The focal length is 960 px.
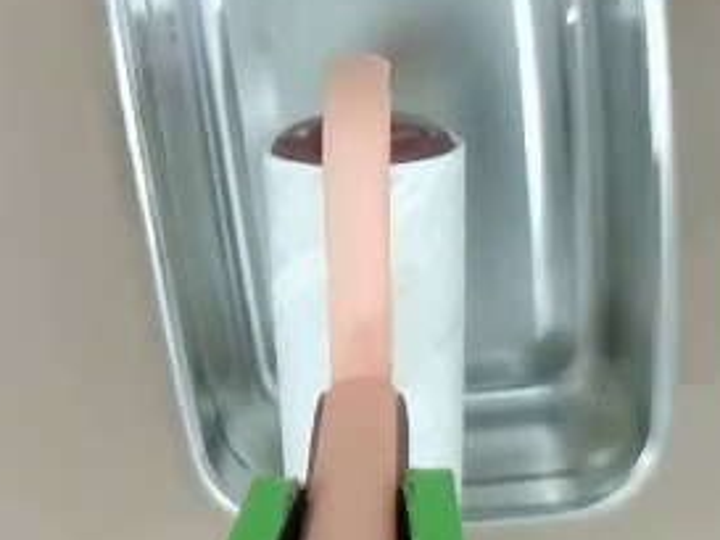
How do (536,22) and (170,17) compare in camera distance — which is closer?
(170,17)

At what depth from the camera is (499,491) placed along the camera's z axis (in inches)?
10.17

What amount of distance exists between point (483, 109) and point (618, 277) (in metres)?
0.062

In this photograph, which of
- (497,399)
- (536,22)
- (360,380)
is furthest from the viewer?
(497,399)

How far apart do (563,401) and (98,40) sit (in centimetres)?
17.7

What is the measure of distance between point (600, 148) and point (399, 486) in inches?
5.97

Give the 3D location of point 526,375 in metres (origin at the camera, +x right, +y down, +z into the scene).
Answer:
(0.052, 0.033, 0.295)

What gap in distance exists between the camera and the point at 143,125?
0.729 ft

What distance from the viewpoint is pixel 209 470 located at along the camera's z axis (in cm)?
25.0

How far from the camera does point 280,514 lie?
135mm

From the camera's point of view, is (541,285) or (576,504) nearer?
(576,504)

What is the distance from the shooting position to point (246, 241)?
0.271 meters

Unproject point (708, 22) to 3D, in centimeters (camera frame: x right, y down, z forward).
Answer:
(10.1, -7.2, 26.0)

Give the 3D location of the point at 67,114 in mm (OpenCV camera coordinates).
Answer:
(-89, -48, 281)

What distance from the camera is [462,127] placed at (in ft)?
0.902

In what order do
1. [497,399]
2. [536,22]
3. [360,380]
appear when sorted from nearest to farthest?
[360,380], [536,22], [497,399]

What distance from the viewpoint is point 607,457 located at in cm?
25.4

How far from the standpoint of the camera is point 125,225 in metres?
0.292

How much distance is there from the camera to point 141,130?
222mm

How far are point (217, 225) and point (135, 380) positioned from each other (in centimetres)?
7.6

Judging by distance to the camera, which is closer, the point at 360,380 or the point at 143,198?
the point at 360,380

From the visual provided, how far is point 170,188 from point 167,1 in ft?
0.157

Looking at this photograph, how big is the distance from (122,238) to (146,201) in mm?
68
